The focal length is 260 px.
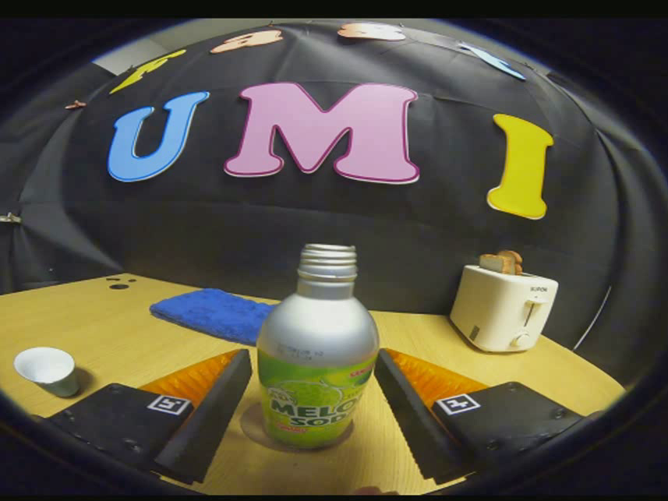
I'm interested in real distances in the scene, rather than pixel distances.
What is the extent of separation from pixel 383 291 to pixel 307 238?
8.14 inches

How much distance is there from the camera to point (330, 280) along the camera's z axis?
0.412ft

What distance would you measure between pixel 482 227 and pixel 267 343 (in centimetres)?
53.1

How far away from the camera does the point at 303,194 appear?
519 millimetres

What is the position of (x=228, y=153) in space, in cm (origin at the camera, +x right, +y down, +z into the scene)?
(-22.8, -26.0, 51.2)

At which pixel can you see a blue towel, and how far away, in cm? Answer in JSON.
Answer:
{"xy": [210, 314], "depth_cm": 34.1}

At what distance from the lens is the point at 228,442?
12.2cm

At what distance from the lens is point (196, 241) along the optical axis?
555mm

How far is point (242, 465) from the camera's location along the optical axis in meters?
0.10

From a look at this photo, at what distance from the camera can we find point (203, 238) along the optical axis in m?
0.55

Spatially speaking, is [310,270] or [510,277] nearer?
[310,270]

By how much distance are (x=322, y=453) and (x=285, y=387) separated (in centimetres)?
8.7

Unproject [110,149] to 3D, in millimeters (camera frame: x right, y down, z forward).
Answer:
(-627, -373, 473)

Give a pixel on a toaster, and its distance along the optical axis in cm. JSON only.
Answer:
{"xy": [503, 308], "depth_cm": 32.2}

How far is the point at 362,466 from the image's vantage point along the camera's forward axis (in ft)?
0.38

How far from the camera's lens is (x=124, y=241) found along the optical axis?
1.839 feet

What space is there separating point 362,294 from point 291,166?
34.4 cm

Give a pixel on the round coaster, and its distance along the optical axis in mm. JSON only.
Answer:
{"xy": [259, 435], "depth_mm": 135}

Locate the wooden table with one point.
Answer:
[125,335]

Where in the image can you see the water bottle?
(317,362)

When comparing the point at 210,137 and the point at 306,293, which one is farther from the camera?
the point at 210,137

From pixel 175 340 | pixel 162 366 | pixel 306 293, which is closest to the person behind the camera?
pixel 306 293
